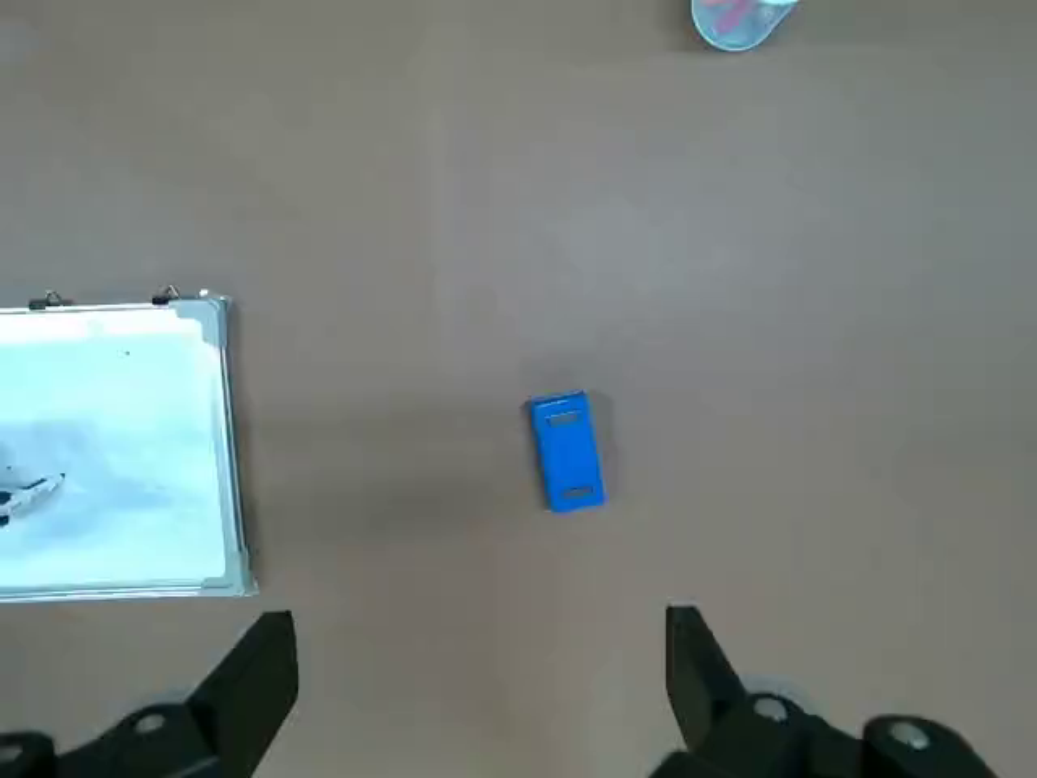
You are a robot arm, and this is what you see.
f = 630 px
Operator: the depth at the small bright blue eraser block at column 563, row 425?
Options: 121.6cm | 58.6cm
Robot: 58.6cm
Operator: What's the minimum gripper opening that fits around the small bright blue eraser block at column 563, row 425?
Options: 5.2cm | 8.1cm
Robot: 5.2cm
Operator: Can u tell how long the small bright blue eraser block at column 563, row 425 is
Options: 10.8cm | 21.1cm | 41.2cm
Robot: 10.8cm
